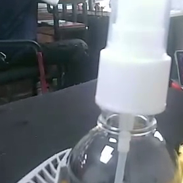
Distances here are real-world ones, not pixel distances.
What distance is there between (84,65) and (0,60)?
1.634 feet

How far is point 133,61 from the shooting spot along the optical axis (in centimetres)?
9.1

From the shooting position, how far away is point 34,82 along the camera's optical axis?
169.3cm

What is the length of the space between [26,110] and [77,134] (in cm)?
8.8

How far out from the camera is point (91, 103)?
0.405 m

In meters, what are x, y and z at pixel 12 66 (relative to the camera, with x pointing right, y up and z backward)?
(-0.393, 0.124, -1.537)

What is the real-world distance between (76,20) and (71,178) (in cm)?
191.6

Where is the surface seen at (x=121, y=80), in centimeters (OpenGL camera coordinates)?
(0.9, 0.3, -9.3)

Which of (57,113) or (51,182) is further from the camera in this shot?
(57,113)

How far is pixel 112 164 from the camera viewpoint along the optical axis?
9.7cm

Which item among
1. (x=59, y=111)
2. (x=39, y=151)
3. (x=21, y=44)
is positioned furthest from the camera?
(x=21, y=44)

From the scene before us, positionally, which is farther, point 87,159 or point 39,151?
point 39,151

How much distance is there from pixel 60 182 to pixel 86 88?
0.355m

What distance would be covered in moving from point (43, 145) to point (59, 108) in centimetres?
8.8

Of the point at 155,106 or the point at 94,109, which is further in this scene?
the point at 94,109

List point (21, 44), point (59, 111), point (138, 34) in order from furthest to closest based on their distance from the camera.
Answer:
point (21, 44) → point (59, 111) → point (138, 34)

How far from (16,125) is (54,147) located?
6.6 centimetres

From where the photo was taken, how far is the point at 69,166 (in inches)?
4.23

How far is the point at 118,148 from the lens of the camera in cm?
9.8

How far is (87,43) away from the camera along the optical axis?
6.379 ft

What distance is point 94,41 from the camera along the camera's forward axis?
75.90 inches

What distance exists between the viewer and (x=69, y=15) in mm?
1955

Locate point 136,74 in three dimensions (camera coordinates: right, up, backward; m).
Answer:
(0.014, 0.005, -0.091)
